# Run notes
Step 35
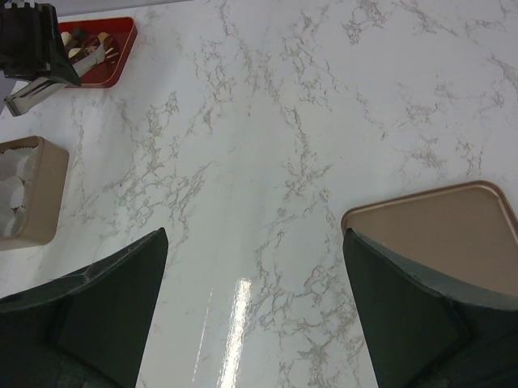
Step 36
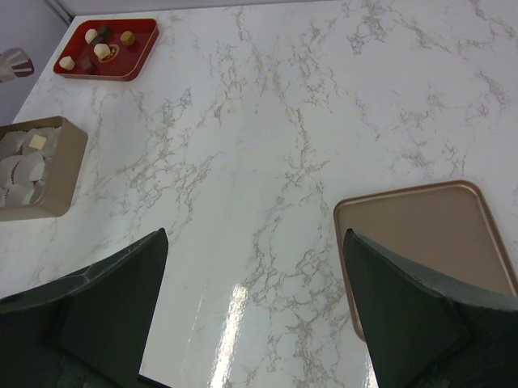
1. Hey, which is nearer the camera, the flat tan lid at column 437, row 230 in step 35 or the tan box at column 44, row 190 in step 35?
That's the flat tan lid.
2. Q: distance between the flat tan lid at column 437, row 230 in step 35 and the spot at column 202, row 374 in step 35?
About 33.7 centimetres.
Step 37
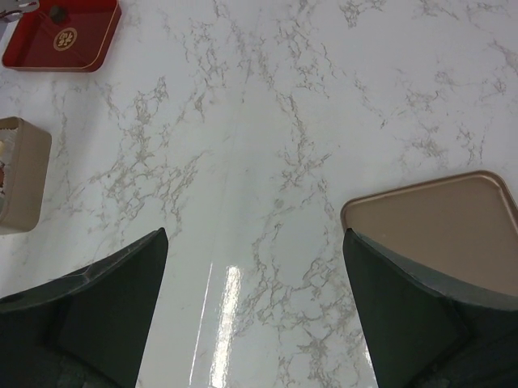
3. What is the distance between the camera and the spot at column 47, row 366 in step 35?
About 6.7 centimetres from the camera.
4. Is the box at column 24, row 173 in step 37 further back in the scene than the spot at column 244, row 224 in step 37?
Yes
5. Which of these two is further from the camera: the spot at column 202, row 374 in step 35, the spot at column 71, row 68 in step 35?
The more distant is the spot at column 71, row 68 in step 35.
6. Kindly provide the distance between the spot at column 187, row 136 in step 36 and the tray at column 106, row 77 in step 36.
I get 26.7 centimetres.
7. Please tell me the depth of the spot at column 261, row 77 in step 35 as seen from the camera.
Depth: 52.1 centimetres.
